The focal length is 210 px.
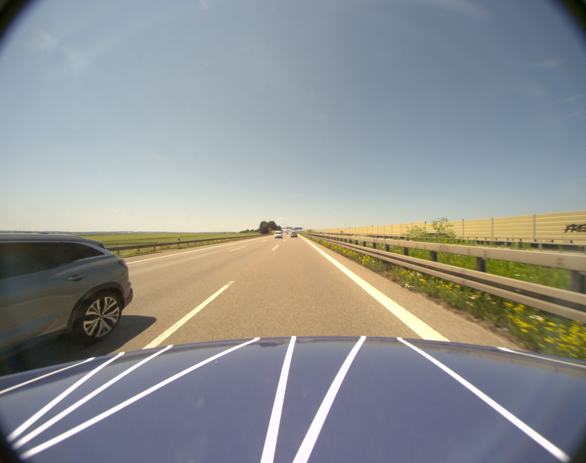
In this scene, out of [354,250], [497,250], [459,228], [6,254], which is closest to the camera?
[6,254]

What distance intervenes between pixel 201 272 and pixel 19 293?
708 cm

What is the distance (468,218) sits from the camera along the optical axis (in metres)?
33.1

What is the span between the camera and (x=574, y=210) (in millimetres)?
20530

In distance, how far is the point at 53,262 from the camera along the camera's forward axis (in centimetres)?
263

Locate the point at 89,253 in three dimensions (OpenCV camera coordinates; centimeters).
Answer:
(-319, 31, 321)

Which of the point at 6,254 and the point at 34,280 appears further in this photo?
the point at 34,280

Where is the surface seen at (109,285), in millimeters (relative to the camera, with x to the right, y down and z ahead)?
(-2911, 819, 3243)

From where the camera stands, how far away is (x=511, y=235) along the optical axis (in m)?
26.5

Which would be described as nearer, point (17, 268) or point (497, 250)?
point (17, 268)

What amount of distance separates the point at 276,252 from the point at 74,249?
44.2ft

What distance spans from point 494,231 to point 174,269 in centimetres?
3889

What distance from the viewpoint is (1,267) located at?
2.20m

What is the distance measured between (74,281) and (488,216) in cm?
4124

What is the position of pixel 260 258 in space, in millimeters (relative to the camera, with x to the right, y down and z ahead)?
(-2167, 1571, 13392)

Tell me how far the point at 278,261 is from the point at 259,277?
389cm

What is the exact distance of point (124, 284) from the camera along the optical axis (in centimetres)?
353

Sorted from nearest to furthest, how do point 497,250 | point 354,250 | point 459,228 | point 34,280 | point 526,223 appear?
point 34,280 < point 497,250 < point 354,250 < point 526,223 < point 459,228

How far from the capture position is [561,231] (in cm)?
2157

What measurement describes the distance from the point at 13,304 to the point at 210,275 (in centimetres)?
619

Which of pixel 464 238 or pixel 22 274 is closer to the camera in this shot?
pixel 22 274

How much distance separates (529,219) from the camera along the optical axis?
2457 cm

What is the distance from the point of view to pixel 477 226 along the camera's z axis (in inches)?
1248
